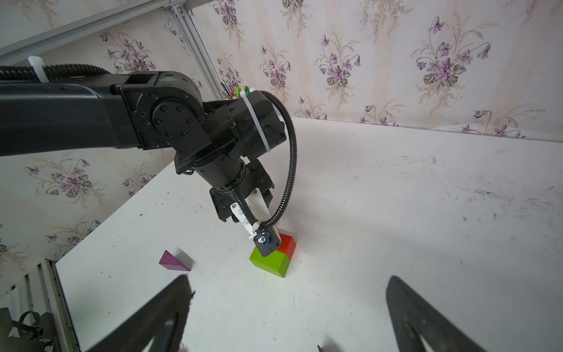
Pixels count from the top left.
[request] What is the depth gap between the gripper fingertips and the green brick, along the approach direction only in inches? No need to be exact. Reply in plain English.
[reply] About 7 inches along the axis.
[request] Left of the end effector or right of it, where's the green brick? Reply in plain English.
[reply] Left.
